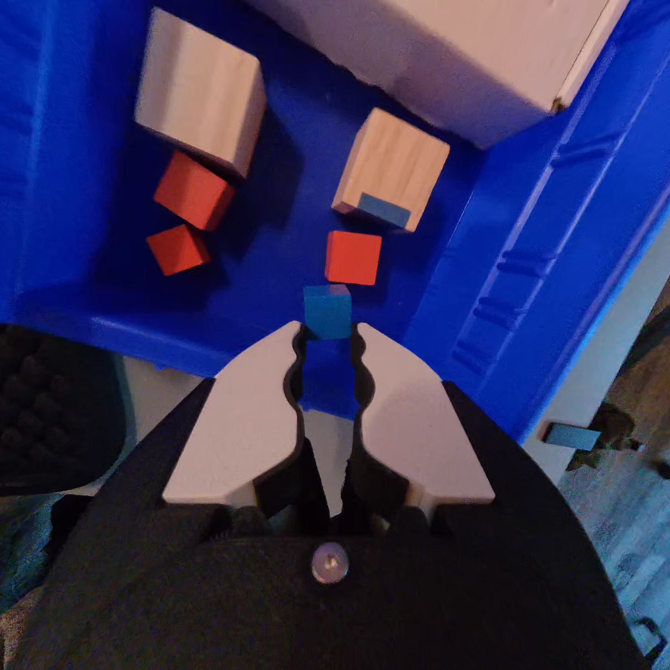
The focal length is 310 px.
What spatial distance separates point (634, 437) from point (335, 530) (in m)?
1.560

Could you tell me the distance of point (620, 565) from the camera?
1445 mm

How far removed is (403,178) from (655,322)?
138.6cm

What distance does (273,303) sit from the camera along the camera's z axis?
0.190 metres

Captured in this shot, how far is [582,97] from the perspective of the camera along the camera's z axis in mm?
135

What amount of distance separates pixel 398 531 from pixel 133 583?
0.045 meters

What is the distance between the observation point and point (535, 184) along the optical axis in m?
0.144

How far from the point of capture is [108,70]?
13.6 cm

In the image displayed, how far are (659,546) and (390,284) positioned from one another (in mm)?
2173

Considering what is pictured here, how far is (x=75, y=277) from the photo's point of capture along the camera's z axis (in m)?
0.157

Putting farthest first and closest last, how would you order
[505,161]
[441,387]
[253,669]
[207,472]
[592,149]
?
1. [505,161]
2. [592,149]
3. [441,387]
4. [207,472]
5. [253,669]

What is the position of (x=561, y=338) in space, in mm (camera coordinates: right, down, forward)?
(80, 2, 113)

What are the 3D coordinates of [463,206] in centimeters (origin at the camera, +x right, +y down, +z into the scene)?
(7.5, -7.4, 18.8)

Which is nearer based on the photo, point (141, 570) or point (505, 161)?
point (141, 570)

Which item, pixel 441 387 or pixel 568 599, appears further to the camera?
pixel 441 387

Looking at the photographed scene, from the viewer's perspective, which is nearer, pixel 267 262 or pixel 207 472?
pixel 207 472

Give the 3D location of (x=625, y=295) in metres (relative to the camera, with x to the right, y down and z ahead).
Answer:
(0.203, -0.027, 0.224)

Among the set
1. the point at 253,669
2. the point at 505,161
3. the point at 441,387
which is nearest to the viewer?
the point at 253,669

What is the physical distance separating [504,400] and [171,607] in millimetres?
124

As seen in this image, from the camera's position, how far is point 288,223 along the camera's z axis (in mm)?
179

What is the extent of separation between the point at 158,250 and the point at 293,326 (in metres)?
0.088

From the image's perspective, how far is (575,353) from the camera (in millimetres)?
109

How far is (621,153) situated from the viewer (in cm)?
11.5
